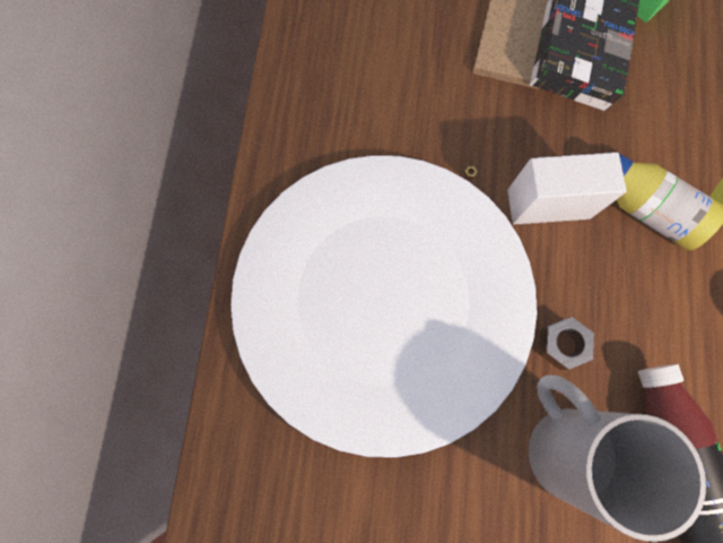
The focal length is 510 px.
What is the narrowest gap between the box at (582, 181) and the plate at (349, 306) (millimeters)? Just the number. 8
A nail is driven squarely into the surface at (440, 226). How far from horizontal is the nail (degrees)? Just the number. 73
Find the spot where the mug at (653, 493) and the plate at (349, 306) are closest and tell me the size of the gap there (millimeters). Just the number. 20
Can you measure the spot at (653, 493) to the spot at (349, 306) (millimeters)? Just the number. 268
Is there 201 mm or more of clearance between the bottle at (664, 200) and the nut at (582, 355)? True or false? False
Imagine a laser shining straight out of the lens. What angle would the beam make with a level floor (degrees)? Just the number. 77
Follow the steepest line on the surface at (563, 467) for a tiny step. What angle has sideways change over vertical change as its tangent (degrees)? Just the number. 0
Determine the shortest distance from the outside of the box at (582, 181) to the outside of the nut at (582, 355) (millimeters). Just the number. 92
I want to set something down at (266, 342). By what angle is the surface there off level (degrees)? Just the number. 8
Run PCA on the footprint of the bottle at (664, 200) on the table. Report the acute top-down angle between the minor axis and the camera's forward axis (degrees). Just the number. 36
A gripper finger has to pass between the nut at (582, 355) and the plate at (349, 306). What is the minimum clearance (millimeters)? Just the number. 10
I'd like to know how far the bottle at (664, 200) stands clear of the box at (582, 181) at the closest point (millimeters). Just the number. 5
